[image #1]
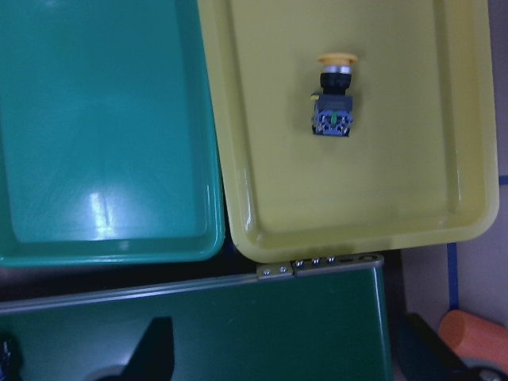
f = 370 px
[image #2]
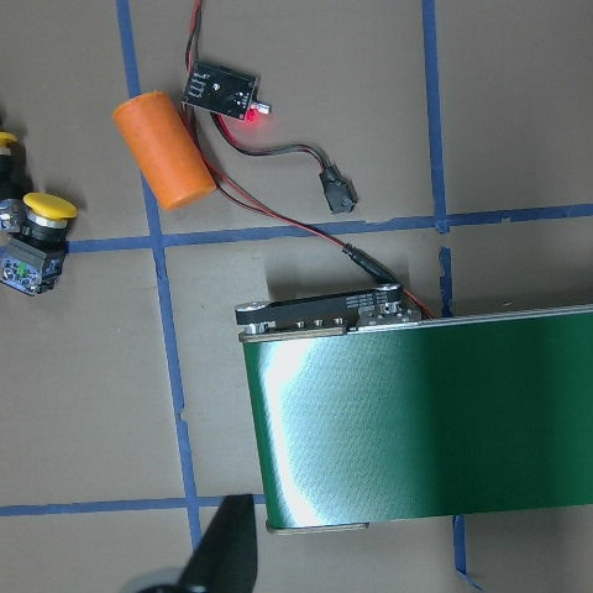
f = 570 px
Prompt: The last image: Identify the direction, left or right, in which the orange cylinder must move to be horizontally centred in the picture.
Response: right

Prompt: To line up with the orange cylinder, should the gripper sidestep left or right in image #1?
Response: right

